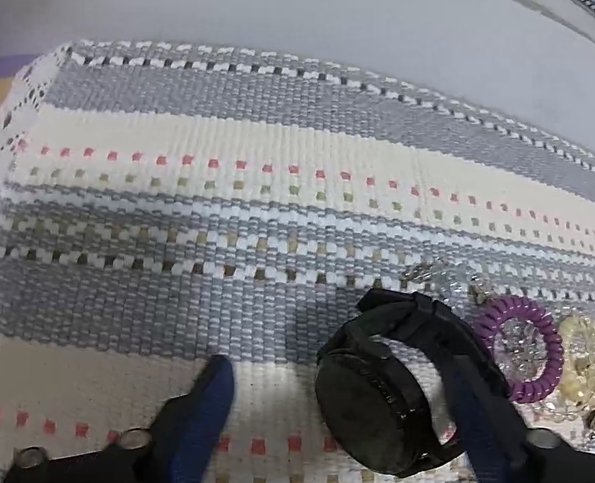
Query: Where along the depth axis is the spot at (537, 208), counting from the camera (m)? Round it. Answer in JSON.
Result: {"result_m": 0.22}
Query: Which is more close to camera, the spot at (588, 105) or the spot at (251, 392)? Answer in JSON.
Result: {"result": "spot at (251, 392)"}
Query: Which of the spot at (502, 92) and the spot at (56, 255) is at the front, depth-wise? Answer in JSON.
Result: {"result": "spot at (56, 255)"}
